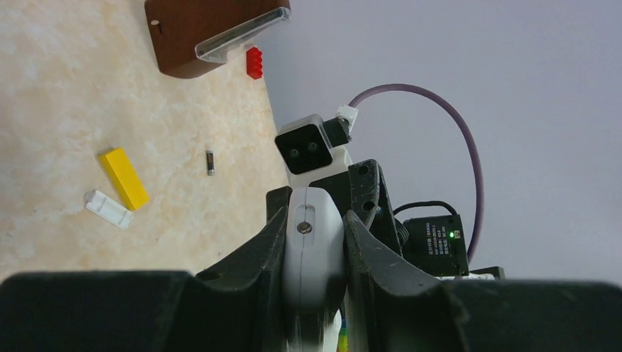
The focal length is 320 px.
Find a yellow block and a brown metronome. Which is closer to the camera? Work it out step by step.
Yellow block: pixel (115, 161), depth: about 37.1 cm
Brown metronome: pixel (199, 28), depth: about 43.5 cm
Depths: 37.1 < 43.5
Answer: yellow block
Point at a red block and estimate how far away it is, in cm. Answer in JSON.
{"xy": [253, 54], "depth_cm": 69.5}
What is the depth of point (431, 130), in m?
0.734
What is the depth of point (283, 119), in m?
0.835
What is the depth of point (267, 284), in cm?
7.1
